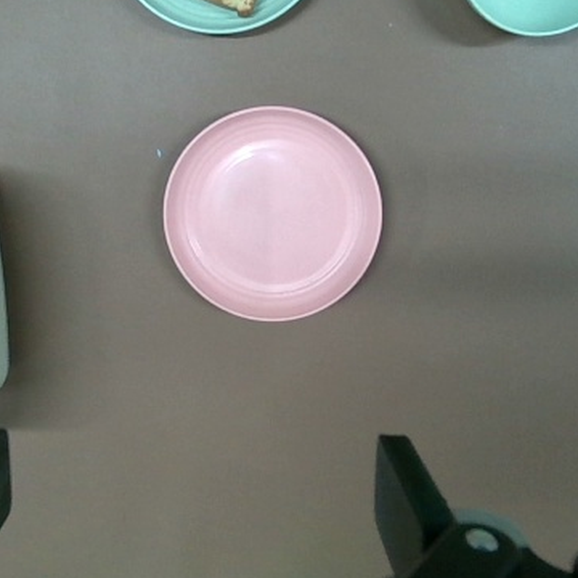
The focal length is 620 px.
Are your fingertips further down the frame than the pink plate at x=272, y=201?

Yes

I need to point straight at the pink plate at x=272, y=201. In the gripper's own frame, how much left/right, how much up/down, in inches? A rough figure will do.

Right by 2 inches; up by 2 inches

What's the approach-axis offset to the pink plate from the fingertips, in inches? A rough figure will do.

17 inches

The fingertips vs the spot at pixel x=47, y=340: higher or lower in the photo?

Lower

